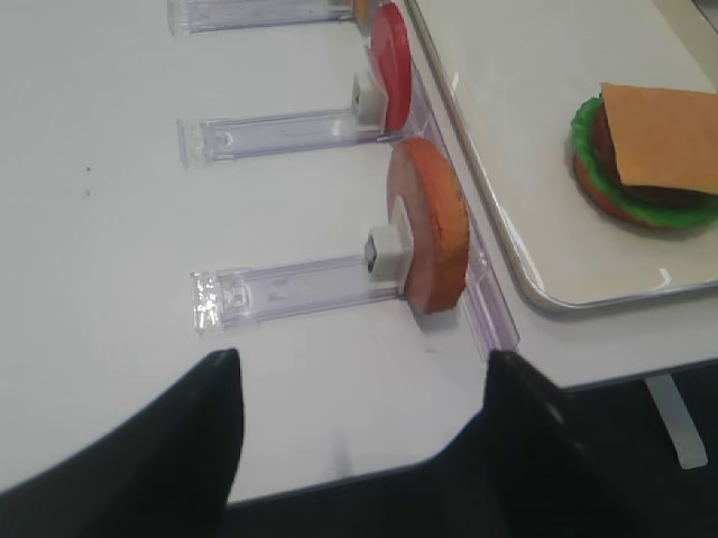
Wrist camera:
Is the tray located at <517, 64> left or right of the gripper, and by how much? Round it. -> 13 cm to the right.
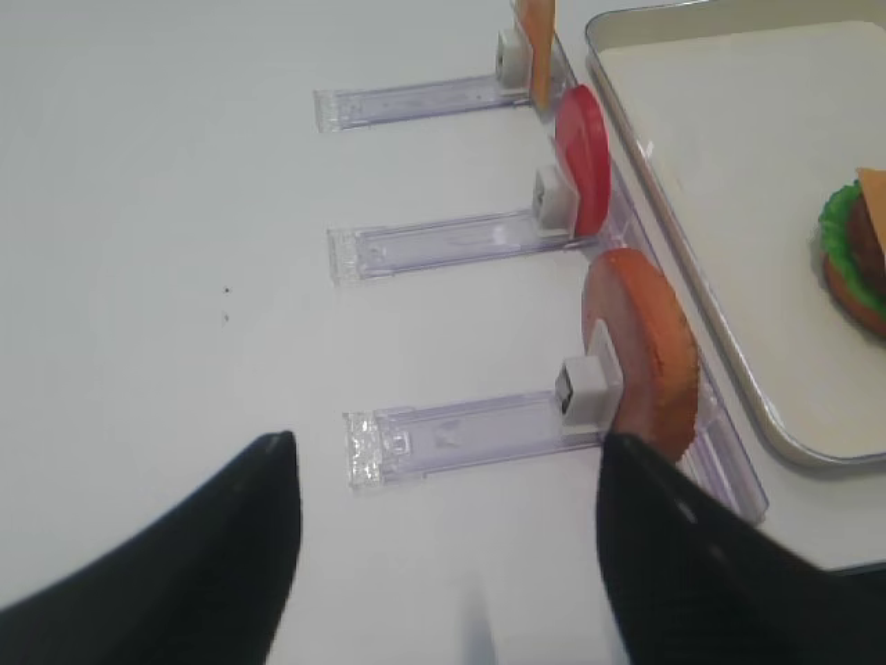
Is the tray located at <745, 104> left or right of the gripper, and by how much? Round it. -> 21 cm to the right.
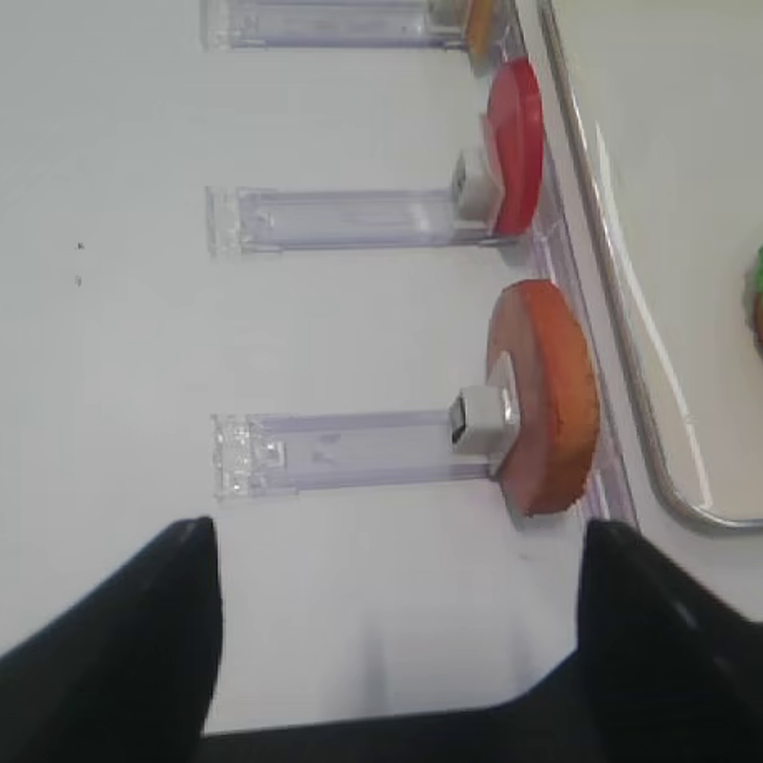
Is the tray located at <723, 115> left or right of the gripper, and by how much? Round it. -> 20 cm to the right.
